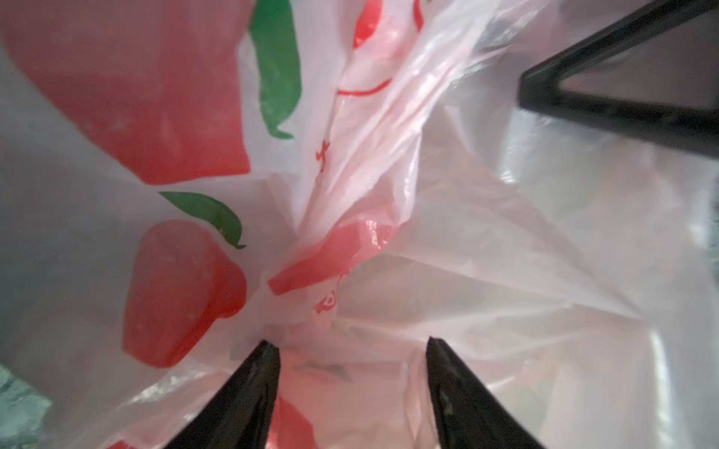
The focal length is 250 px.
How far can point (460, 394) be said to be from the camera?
0.219ft

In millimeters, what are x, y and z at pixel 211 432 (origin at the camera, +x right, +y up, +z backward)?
(-32, -47, -57)

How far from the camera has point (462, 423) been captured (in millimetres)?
66

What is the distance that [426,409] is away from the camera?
16.9 cm

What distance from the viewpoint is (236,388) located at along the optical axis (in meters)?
0.069

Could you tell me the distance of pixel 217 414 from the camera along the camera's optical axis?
0.202 feet

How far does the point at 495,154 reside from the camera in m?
0.159

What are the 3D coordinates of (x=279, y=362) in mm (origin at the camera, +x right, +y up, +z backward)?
(-29, -55, -99)

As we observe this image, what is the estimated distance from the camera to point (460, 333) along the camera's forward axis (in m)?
0.177

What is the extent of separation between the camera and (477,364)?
7.01 inches

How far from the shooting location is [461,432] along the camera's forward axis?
7.0 cm
